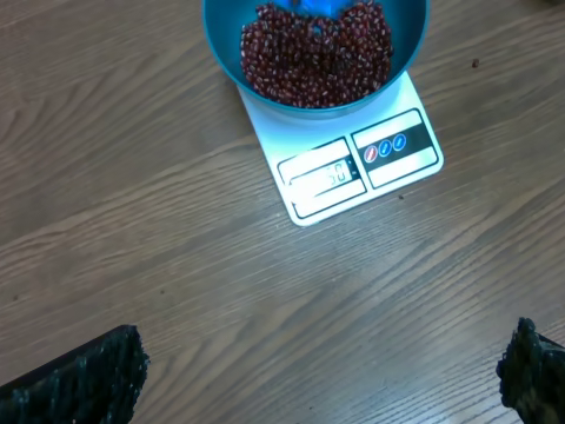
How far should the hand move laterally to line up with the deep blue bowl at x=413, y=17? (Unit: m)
right by 0.066m
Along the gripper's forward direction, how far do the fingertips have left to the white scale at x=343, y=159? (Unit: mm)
268mm
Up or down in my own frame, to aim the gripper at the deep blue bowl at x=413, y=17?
up
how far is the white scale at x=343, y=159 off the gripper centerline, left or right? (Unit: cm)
right by 1.0cm
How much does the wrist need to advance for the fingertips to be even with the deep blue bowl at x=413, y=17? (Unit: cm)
27.2cm
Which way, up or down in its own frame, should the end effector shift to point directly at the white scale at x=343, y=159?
down
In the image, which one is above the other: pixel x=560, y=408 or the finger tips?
the finger tips
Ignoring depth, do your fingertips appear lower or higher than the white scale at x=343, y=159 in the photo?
lower
